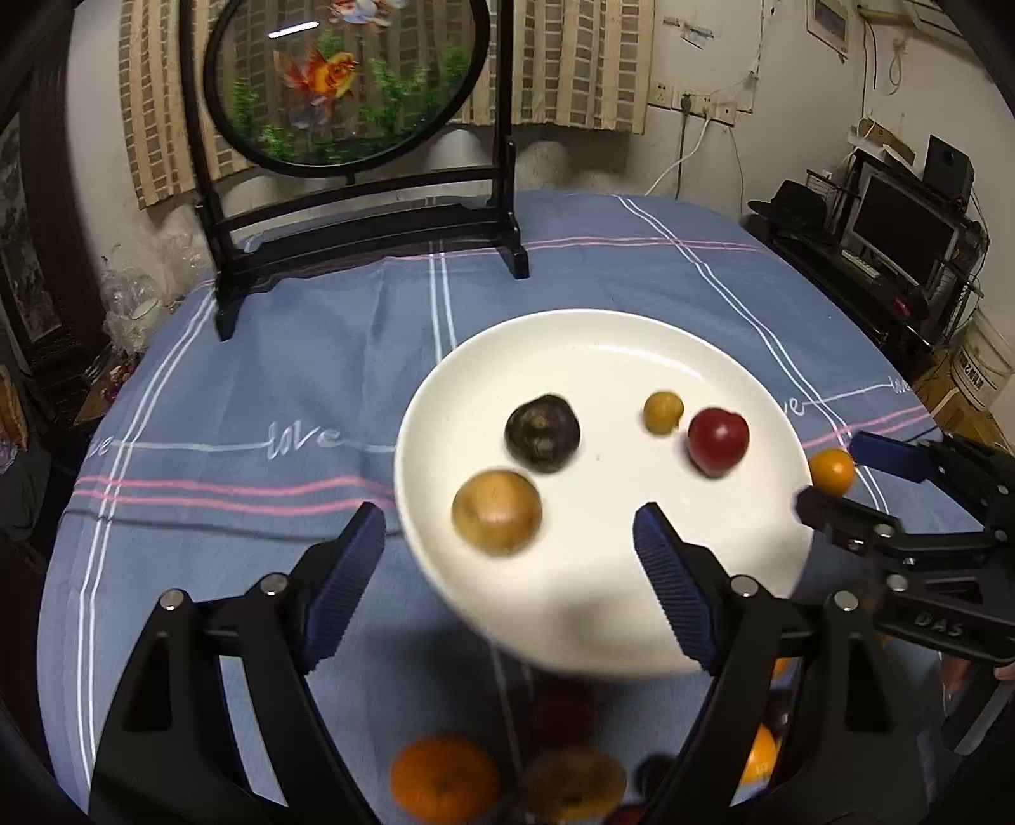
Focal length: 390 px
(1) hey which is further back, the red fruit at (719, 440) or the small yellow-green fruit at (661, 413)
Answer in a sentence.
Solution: Of the two, the red fruit at (719, 440) and the small yellow-green fruit at (661, 413), the farther is the small yellow-green fruit.
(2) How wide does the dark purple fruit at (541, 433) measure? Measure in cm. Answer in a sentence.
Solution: The span of the dark purple fruit at (541, 433) from edge to edge is 4.2 cm.
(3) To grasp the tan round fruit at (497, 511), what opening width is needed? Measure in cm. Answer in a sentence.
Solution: A grasp on the tan round fruit at (497, 511) requires a jaw opening of about 4.4 cm.
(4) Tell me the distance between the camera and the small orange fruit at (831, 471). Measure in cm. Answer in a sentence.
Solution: The camera's distance to the small orange fruit at (831, 471) comes out to 20.0 cm.
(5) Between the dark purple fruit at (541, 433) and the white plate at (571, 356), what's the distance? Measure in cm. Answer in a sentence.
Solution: The distance of the dark purple fruit at (541, 433) from the white plate is about 9.0 cm.
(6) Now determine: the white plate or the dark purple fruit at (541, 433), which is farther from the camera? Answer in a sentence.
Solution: Of the white plate and the dark purple fruit at (541, 433), the more remote from the camera is the white plate.
